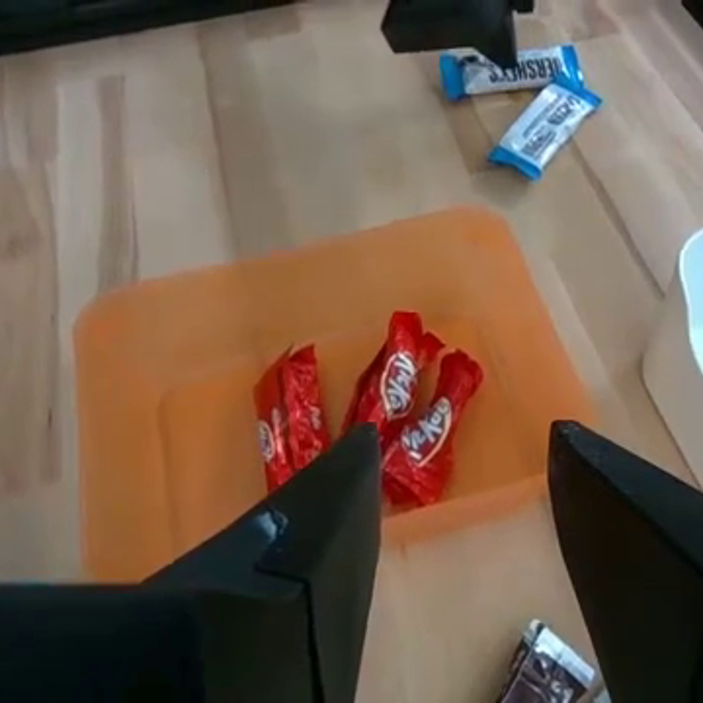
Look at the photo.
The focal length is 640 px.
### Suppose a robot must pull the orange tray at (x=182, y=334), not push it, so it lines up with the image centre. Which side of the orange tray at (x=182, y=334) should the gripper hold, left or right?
Right.

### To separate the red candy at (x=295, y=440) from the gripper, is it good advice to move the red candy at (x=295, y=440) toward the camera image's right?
No.

